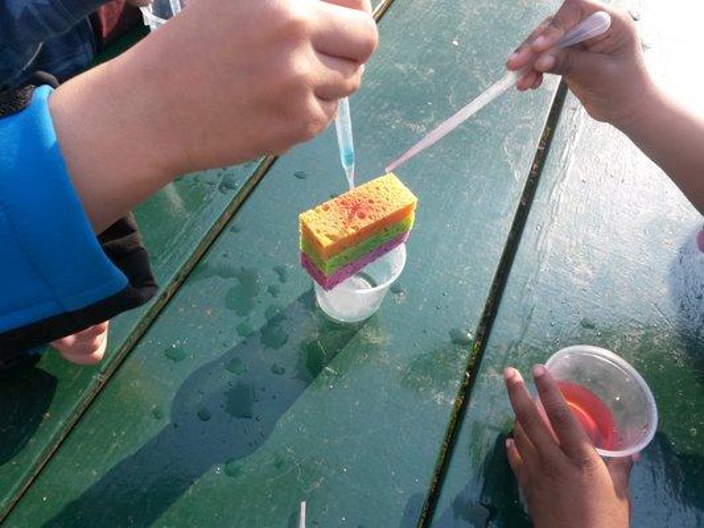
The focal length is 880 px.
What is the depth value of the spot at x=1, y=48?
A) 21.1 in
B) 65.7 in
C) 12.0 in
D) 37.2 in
A
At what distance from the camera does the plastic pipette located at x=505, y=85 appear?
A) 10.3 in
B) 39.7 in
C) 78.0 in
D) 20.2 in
D
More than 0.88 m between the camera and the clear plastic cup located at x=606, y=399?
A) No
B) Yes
A
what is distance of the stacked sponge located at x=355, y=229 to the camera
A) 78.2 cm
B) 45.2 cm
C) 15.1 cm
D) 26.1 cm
B
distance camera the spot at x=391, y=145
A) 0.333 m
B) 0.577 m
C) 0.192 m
B
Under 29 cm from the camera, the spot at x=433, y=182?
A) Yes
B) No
B
